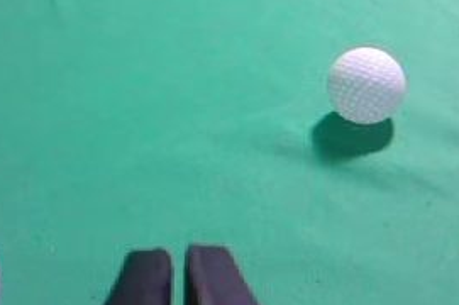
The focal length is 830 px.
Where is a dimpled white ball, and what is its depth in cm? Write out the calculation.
Pixel: (366, 82)
Edges: (327, 85), (405, 85)
Span in pixels = 405 - 327 = 78 px
Actual span ~ 3.9 cm
Distance from the camera = focal length * actual span / span in pixels = 830 * 3.9 / 78 = 41.5 cm
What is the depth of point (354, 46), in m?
0.505
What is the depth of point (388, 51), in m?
0.495
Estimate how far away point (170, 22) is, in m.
0.559
